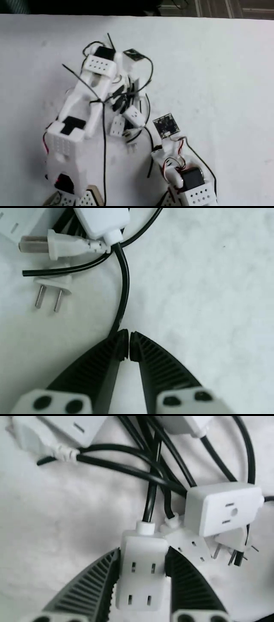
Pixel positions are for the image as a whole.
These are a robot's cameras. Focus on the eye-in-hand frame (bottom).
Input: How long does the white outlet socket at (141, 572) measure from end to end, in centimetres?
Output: about 5.7 centimetres
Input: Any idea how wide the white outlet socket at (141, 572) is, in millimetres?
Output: about 27 millimetres
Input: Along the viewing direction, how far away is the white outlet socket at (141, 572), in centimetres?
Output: about 12.1 centimetres
